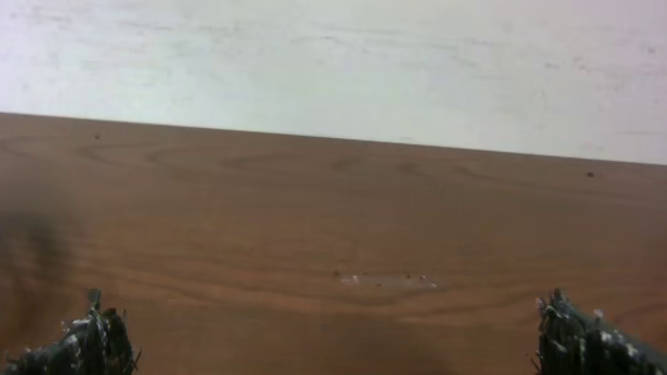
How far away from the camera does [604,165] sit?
57.2 centimetres

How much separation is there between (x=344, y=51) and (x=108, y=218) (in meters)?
0.356

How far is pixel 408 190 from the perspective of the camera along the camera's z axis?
48.2 centimetres

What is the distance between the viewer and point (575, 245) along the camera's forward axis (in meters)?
0.407

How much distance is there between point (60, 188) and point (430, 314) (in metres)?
0.414

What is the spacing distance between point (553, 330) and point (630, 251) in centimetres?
40.3

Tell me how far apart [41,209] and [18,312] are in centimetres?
14.8

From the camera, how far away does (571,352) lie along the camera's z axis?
3.09 inches

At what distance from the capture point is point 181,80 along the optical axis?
1.893 ft

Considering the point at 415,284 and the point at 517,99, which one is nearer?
the point at 415,284

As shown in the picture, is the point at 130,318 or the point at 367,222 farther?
the point at 367,222

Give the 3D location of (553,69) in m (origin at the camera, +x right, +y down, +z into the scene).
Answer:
(0.299, -0.160, 0.565)

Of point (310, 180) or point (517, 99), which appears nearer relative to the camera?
point (310, 180)

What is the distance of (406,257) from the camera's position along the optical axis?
1.239 ft

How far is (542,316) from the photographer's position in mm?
324

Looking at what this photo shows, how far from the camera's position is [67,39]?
21.81 inches

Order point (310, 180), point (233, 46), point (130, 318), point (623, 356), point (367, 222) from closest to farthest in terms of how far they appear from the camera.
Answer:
point (623, 356)
point (130, 318)
point (367, 222)
point (310, 180)
point (233, 46)

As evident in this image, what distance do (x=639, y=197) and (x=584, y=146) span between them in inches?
5.47

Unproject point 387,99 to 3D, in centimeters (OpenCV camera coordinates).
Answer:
(7.7, -12.4, 58.8)

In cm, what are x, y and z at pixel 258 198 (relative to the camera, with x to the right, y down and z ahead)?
(-8.3, 1.2, 45.2)

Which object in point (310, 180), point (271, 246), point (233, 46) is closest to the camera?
point (271, 246)

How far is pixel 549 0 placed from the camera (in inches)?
20.70

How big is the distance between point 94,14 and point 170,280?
0.408 metres
